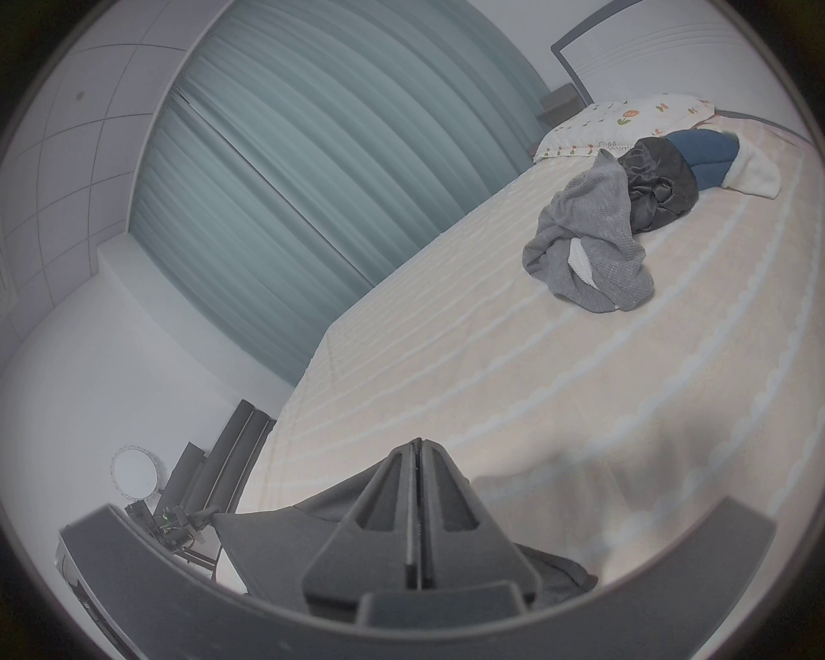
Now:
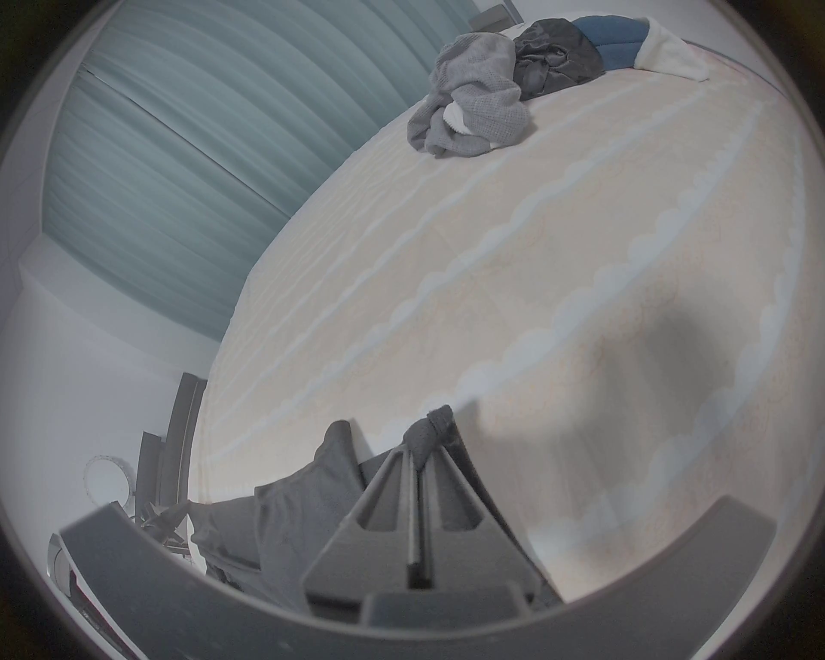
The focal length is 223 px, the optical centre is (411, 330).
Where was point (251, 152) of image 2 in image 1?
[343, 220]
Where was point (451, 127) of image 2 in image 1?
[575, 273]
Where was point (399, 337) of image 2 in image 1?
[541, 498]
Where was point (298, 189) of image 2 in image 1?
[384, 261]
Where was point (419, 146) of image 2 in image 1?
[533, 271]
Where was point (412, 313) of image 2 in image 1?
[553, 480]
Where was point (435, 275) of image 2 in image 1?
[574, 450]
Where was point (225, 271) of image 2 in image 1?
[304, 321]
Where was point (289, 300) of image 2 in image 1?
[399, 402]
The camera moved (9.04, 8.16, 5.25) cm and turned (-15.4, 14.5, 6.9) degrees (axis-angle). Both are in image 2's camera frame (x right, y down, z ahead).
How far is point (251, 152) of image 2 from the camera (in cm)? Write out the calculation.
Same point in image 1: (343, 220)
Lens distortion: too large to triangulate
Estimated depth ≈ 89.7 cm
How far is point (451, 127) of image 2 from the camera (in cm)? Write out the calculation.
Same point in image 1: (575, 273)
Lens distortion: too large to triangulate
Estimated depth ≈ 21.0 cm
